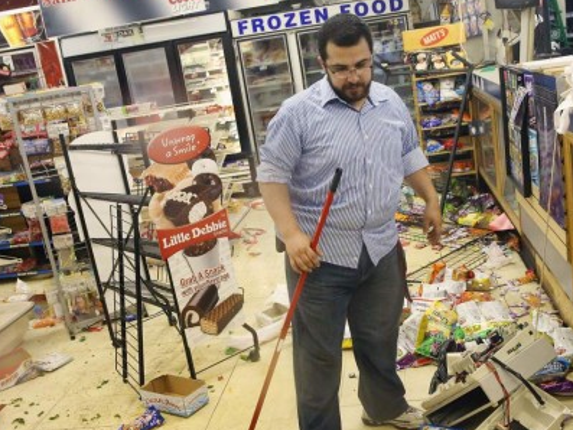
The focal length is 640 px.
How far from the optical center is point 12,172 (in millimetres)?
6510

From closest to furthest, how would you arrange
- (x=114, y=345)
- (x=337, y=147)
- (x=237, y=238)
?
(x=337, y=147)
(x=114, y=345)
(x=237, y=238)

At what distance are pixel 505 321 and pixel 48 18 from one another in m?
5.81

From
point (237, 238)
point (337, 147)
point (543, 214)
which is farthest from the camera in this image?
point (237, 238)

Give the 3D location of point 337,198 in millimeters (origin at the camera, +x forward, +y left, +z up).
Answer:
(2483, -198, 65)

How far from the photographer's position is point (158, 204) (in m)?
3.53

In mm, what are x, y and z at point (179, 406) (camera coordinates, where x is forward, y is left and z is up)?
(3449, 570, -1025)

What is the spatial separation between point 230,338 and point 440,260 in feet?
6.00

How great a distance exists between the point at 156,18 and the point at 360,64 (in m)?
5.10

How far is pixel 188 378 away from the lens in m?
3.64

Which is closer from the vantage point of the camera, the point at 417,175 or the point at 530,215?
the point at 417,175

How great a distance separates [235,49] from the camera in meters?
8.09

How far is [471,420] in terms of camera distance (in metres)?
2.84

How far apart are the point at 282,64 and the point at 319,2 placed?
0.99 m

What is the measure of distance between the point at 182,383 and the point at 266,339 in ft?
2.42

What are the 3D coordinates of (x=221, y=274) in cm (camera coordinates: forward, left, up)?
(387, 39, -36)

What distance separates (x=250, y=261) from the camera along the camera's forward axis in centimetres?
601

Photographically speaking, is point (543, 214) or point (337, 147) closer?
point (337, 147)

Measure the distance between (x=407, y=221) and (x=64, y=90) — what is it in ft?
10.8

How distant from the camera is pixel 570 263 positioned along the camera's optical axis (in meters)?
3.09

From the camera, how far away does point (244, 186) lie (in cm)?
875

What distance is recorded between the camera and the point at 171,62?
818cm

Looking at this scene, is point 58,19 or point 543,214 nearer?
point 543,214
